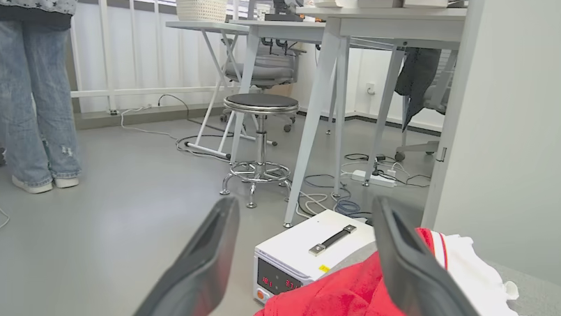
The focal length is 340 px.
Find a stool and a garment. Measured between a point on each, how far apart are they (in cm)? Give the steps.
Stool: at (255, 171), depth ≈ 156.0 cm
Garment: at (20, 48), depth ≈ 121.8 cm
Difference in the image plane ≈ 94.5 cm
Depth difference = 156.0 - 121.8 = 34.2 cm
Straight-line distance = sqrt(difference in the image plane^2 + depth difference^2) = sqrt(94.5^2 + 34.2^2) = 100.5 cm
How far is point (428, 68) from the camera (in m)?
2.183
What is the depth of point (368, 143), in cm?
258.7
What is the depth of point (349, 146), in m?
2.489
